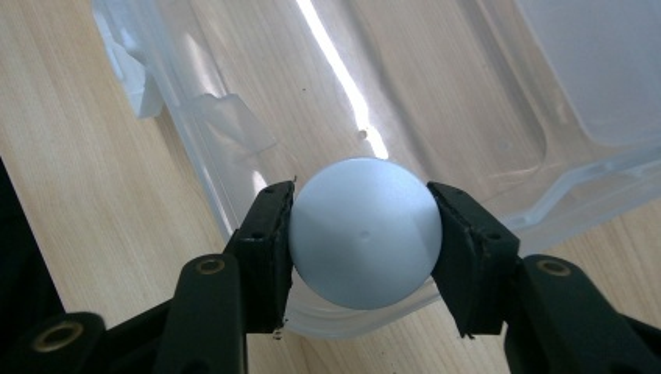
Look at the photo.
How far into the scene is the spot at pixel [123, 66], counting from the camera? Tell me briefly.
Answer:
6.6 inches.
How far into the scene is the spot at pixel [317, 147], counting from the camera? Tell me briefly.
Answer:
Looks like 8.7 inches.
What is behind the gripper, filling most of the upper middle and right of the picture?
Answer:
It is a clear plastic container.
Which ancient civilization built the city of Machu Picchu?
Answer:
The Inca built Machu Picchu in the fifteenth century.
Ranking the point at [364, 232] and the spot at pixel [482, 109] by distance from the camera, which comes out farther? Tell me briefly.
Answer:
The spot at pixel [482, 109], it's more distant.
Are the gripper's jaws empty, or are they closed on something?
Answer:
They are closed on a smooth, round, pale grey object.
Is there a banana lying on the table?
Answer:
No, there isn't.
